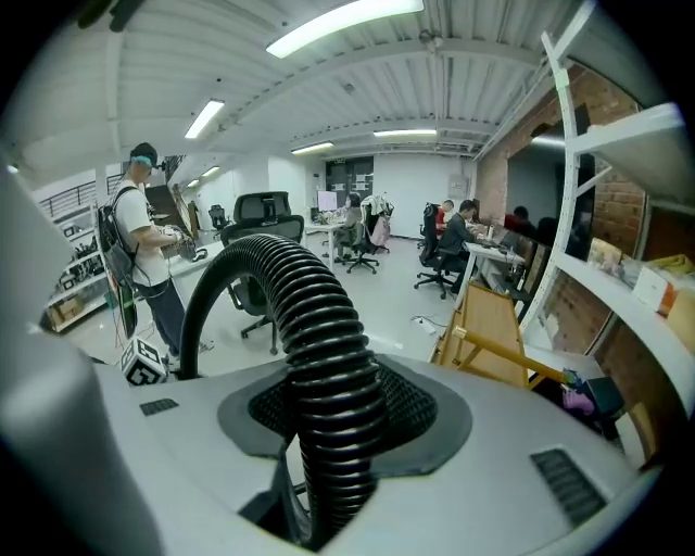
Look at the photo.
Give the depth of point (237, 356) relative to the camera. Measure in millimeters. 1159 mm.
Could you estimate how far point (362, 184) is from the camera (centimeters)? 519 cm.
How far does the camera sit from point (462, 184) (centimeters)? 374 cm.
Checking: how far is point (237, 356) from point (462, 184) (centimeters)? 596 cm.
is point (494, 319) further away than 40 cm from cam Yes.
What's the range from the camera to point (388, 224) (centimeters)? 237 cm.
